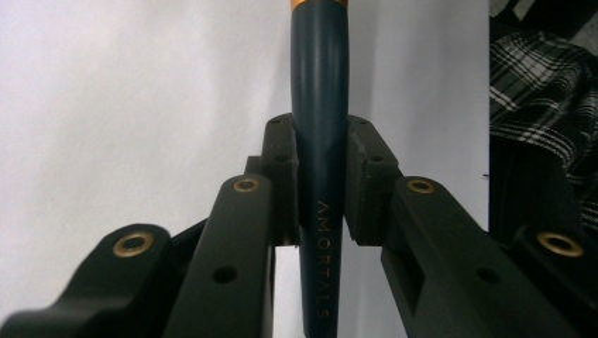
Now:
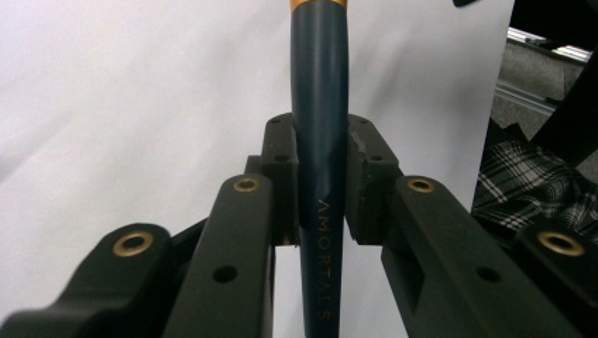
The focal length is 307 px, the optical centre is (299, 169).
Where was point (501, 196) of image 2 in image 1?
[509, 103]
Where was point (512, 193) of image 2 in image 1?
[521, 96]
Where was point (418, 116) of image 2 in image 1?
[406, 38]
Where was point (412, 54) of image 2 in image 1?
out of view
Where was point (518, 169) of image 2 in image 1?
[523, 66]
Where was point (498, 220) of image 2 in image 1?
[514, 136]
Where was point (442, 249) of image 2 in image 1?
on the gripper
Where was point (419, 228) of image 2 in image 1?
on the gripper
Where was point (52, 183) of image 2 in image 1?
out of view
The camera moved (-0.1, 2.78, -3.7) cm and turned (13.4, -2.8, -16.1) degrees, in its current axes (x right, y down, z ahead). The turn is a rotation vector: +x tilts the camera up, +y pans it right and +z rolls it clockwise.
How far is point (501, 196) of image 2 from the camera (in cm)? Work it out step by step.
Match in image 1: (509, 103)
Lens distortion: small
Without the rotation = (509, 103) rotated by (-13.4, 2.8, 16.1) degrees = (532, 239)
Parallax in y = 239 - 196 = 43 px
Pixels from centre = 239 - 169 = 70 px
Depth = (focal length · move down - pixels from centre · move ahead) / parallax = (307 · 2.78 - 70 · (-3.7)) / 43 = (853.46 - (-259)) / 43 = 1112.46 / 43 = 25.9 cm
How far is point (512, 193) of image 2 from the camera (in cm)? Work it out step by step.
Match in image 1: (521, 96)
Lens distortion: small
Without the rotation = (521, 96) rotated by (-13.4, 2.8, 16.1) degrees = (545, 235)
Parallax in y = 235 - 193 = 42 px
Pixels from centre = 235 - 169 = 66 px
Depth = (focal length · move down - pixels from centre · move ahead) / parallax = (307 · 2.78 - 66 · (-3.7)) / 42 = (853.46 - (-244.2)) / 42 = 1097.66 / 42 = 26.1 cm
